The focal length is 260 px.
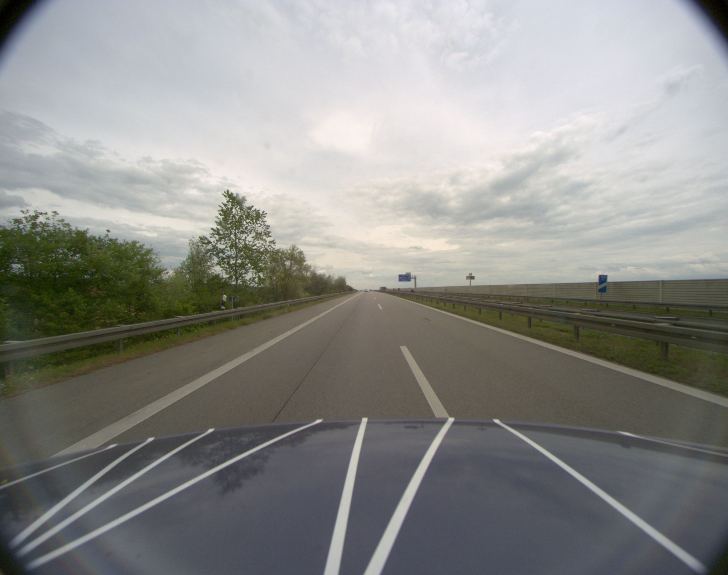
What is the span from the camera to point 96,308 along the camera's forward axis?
7.55m

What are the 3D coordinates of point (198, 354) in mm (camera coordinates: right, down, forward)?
(-4512, 1723, 6898)

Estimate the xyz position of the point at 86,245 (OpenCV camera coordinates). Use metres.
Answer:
(-8.70, -1.41, 7.97)

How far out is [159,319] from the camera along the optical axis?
12496 millimetres

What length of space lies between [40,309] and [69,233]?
3673mm

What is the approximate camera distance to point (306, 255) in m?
30.7

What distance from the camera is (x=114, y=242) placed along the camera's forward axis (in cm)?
1063

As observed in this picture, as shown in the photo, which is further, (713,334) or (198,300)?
(198,300)

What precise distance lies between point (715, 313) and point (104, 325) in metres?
29.3

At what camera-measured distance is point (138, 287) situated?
9.97m

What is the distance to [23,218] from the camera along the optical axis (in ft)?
27.1

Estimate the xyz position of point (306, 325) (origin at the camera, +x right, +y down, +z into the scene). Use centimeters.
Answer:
(-273, 163, 1175)

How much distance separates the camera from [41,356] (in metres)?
4.78

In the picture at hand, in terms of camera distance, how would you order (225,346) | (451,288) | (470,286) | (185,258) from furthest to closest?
(451,288), (470,286), (185,258), (225,346)

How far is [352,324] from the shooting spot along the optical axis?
11.5m

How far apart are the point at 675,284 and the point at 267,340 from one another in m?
25.2

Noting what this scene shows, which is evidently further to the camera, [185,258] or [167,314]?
[185,258]

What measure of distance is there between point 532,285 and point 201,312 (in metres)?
34.5

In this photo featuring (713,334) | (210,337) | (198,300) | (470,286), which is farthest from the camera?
(470,286)

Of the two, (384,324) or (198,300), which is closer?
(384,324)

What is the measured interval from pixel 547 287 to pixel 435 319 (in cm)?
2397

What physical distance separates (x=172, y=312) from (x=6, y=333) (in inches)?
218

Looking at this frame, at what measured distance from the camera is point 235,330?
10.6 meters
